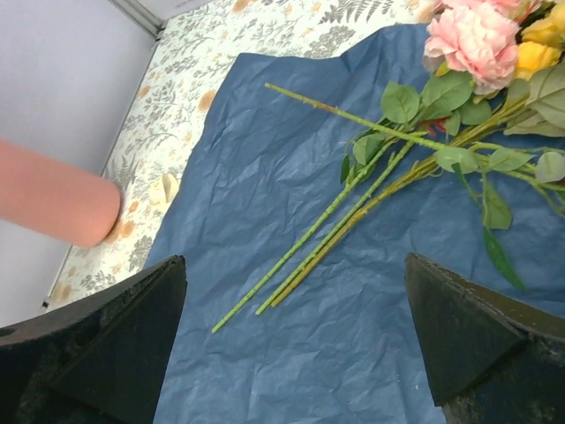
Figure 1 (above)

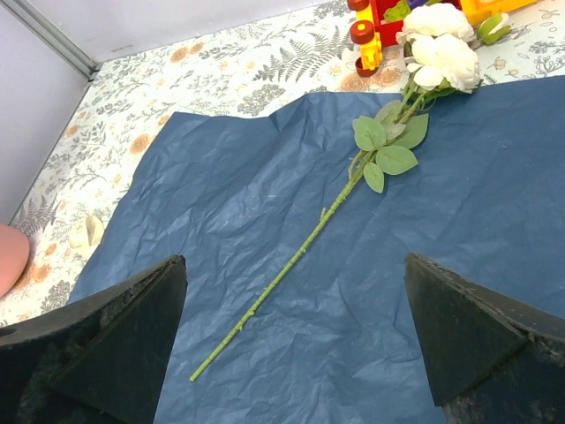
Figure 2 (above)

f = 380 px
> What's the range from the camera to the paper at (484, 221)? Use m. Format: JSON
{"answer_m": 0.322}
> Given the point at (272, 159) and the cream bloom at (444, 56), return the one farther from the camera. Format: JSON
{"answer": "point at (272, 159)"}
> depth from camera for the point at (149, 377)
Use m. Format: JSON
{"answer_m": 0.114}
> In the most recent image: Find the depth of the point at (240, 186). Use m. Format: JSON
{"answer_m": 0.452}
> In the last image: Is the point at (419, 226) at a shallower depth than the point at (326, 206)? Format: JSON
{"answer": true}
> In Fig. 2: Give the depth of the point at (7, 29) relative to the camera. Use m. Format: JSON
{"answer_m": 0.737}
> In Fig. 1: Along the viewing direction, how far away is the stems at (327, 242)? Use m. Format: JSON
{"answer_m": 0.370}
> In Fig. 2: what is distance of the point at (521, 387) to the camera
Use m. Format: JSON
{"answer_m": 0.070}
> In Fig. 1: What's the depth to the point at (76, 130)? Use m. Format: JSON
{"answer_m": 0.782}
